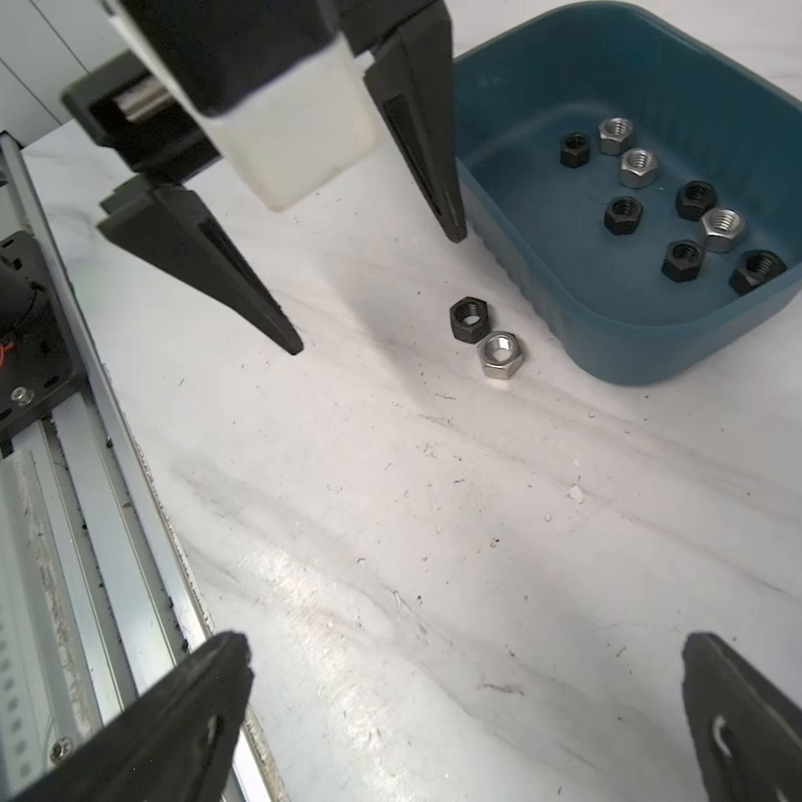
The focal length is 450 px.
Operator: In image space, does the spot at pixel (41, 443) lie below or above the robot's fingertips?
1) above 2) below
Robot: 1
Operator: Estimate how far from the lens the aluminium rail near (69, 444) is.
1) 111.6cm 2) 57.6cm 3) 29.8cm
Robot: 3
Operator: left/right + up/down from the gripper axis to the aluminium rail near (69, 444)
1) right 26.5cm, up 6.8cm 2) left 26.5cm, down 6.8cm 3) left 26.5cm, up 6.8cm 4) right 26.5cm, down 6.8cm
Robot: 2
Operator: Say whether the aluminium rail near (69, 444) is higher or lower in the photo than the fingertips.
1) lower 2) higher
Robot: 2
